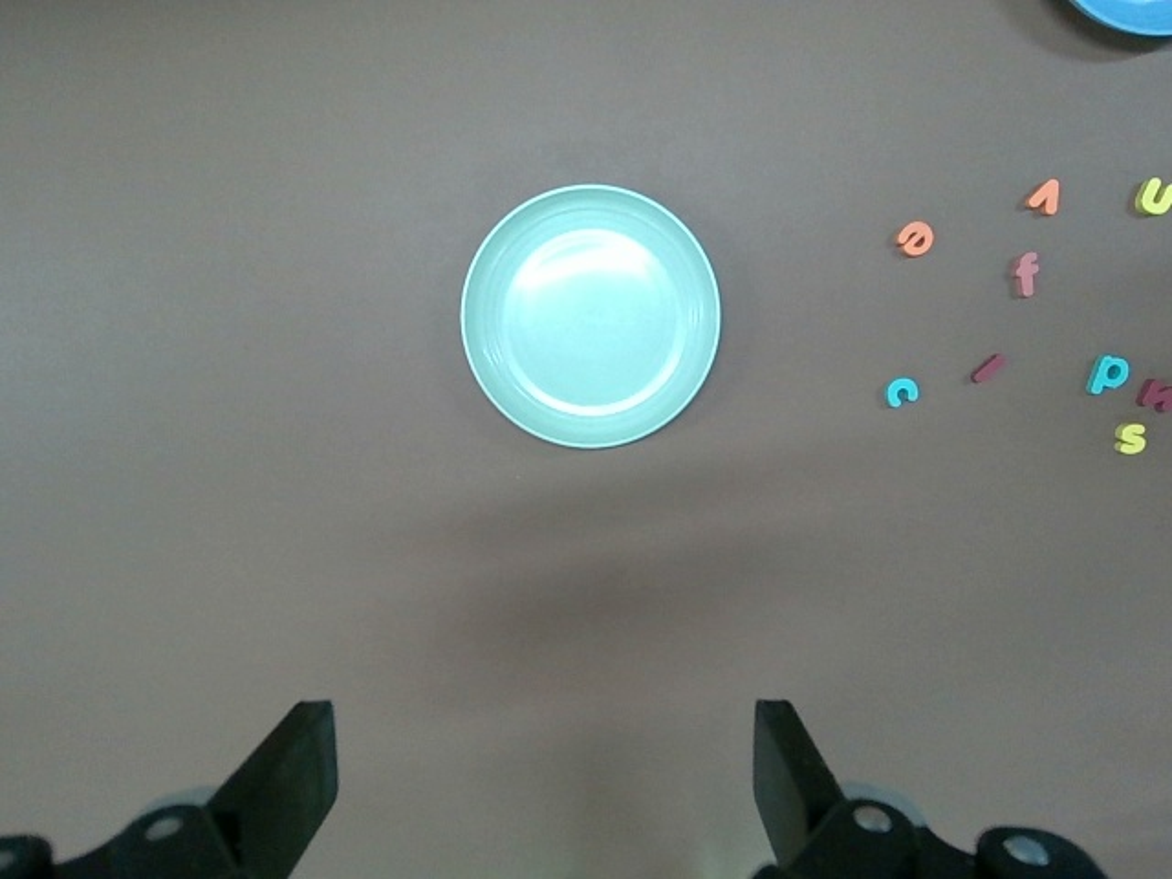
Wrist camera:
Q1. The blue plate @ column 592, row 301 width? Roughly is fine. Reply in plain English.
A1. It's about 20 centimeters across.

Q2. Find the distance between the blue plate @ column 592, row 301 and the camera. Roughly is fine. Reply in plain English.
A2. Roughly 56 centimeters.

